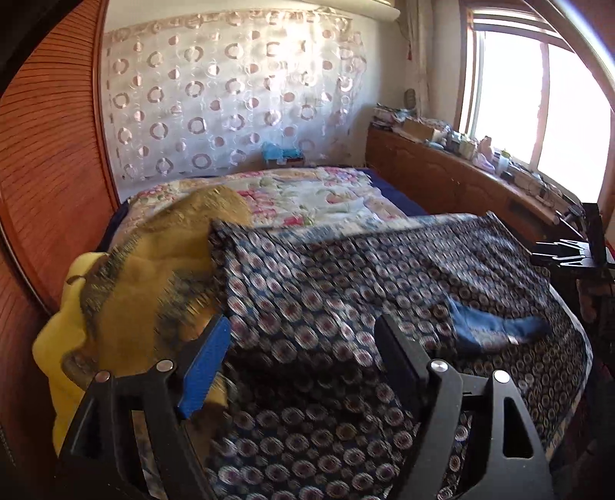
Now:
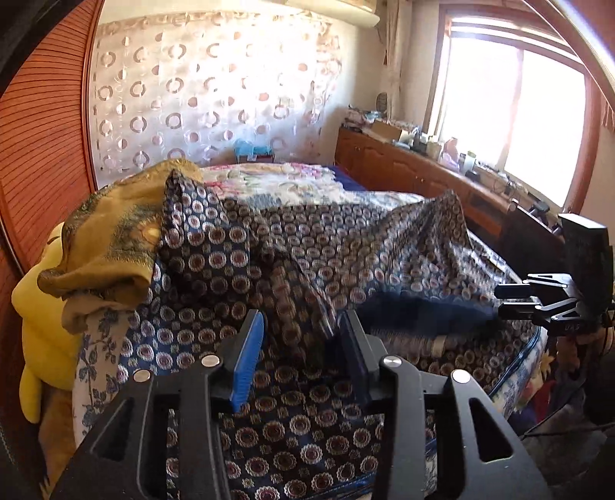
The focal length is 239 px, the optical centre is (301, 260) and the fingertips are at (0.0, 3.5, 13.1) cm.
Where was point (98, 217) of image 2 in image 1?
[128, 294]
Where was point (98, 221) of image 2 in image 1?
[128, 303]
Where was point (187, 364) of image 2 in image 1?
[281, 477]
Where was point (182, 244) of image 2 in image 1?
[257, 338]
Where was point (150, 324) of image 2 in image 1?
[228, 440]
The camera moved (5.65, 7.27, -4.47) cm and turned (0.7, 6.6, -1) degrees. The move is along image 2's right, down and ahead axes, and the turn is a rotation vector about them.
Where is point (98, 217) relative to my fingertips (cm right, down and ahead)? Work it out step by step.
Match in image 1: (128, 294)
Lens distortion: too large to triangulate
Estimated depth ≈ 18.6 cm
Right of the camera ≈ -22.0 cm
Down from the camera ≈ -4.6 cm
From the fingertips = (right, down, depth) - fingertips = (-22.0, -4.6, 18.6) - (0.0, 3.5, 13.1) = (-22.0, -8.1, 5.5) cm
Between the fingers? no
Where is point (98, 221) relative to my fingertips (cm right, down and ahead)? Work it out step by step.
Match in image 1: (128, 303)
Lens distortion: too large to triangulate
Estimated depth ≈ 18.2 cm
Right of the camera ≈ -21.6 cm
Down from the camera ≈ -4.1 cm
From the fingertips = (right, down, depth) - fingertips = (-21.6, -4.1, 18.2) - (0.0, 3.5, 13.1) = (-21.6, -7.6, 5.1) cm
Between the fingers? no
